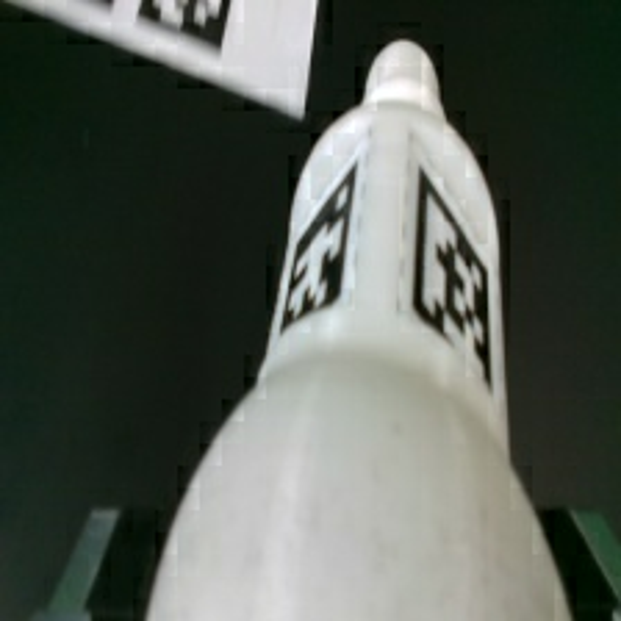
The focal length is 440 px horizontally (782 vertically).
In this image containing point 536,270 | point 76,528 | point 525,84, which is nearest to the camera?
point 76,528

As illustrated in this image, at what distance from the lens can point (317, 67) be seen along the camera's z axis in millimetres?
262

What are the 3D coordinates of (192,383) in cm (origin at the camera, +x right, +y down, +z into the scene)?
(-5.4, 2.0, 19.5)

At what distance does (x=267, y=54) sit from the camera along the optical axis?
258mm

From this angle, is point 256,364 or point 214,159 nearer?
point 256,364

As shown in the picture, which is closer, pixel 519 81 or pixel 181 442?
pixel 181 442

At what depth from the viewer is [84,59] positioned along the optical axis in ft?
0.765

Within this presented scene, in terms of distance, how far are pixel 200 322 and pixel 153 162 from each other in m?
0.058

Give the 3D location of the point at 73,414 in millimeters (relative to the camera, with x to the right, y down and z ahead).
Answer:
(-100, 25, 183)

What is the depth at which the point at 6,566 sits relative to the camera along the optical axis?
16.3 centimetres

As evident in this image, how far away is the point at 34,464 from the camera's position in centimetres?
17.5

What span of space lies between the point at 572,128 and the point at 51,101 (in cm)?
30.8

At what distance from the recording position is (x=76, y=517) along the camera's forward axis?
172mm

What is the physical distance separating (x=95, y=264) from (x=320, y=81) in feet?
0.442

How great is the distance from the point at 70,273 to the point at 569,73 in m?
0.314

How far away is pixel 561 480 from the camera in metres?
0.214

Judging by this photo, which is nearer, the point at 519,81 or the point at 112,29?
the point at 112,29

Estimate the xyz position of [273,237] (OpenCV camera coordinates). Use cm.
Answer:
(-2.1, -2.0, 22.3)

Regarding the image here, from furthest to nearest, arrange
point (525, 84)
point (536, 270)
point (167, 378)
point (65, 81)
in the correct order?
1. point (525, 84)
2. point (536, 270)
3. point (65, 81)
4. point (167, 378)

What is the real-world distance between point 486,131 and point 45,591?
10.34 inches

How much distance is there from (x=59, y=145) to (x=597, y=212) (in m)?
0.304

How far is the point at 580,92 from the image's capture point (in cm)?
29.8

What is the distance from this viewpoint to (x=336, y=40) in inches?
10.69
